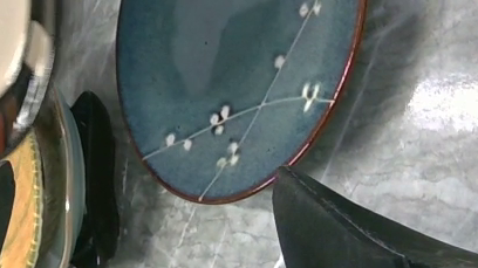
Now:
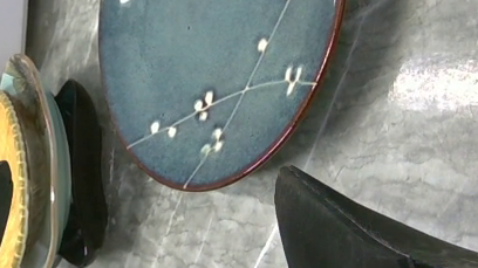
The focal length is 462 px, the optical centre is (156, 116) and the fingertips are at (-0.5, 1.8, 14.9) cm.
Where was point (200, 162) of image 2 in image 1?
[216, 175]
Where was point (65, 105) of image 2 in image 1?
[80, 116]
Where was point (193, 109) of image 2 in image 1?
[209, 123]
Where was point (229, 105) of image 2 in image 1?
[245, 120]
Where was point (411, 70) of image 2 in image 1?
[428, 90]
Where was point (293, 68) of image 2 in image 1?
[311, 85]
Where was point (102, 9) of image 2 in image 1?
[120, 24]
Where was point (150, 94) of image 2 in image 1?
[166, 107]
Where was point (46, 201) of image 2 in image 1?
[60, 211]
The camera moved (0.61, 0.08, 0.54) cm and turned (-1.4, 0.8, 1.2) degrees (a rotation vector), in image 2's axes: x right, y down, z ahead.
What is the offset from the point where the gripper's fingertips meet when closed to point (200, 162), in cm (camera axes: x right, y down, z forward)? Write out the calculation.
Match in image 1: (216, 175)
Lens distortion: small
Corrected for the turn = (216, 175) rotated by (1.4, -0.8, -1.2) degrees = (210, 162)
Shift in x = 210 − 200 = 10 px
Pixels from centre = 210 − 156 = 54 px
Depth = (focal length × move right − pixels from centre × move ahead) ÷ shift = (462 × 0.61 − 54 × 0.54) ÷ 10 = (281.82 − 29.16) ÷ 10 = 252.66 ÷ 10 = 25.3 cm
Right of the camera = (x − centre x) × depth ÷ focal length = (200 − 156) × 25.3 ÷ 462 = 2.4 cm
Down from the camera = (y − centre y) × depth ÷ focal length = (162 − 116) × 25.3 ÷ 462 = 2.5 cm
Offset = (right, down, depth) − fingertips = (2.4, 2.5, 25.3) − (-0.5, 1.8, 14.9) = (2.9, 0.7, 10.4) cm
Would closing now pinch that exact spot? no
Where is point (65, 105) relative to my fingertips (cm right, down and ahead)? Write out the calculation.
Match in image 1: (80, 116)
Lens distortion: small
Corrected for the turn = (80, 116) rotated by (1.4, -0.8, -1.2) degrees = (73, 106)
Shift in x = 73 − 65 = 8 px, too small to triangulate
Estimated depth ≈ 37.6 cm
Right of the camera = (x − centre x) × depth ÷ focal length = (65 − 156) × 37.6 ÷ 462 = -7.4 cm
Down from the camera = (y − centre y) × depth ÷ focal length = (105 − 116) × 37.6 ÷ 462 = -0.9 cm
Offset = (right, down, depth) − fingertips = (-7.4, -0.9, 37.6) − (-0.5, 1.8, 14.9) = (-6.9, -2.7, 22.7) cm
Would closing now pinch that exact spot? no
